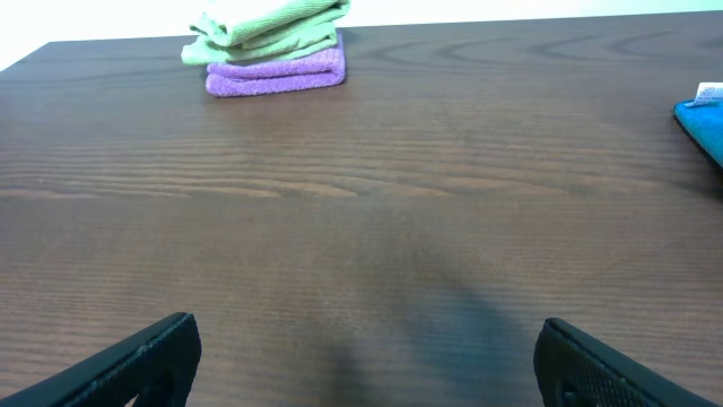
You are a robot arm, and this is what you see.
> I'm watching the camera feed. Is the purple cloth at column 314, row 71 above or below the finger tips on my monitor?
above
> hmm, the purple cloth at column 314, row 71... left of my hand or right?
left
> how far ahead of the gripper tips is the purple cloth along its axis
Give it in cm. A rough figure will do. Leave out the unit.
36
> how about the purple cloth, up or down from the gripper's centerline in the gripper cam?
up
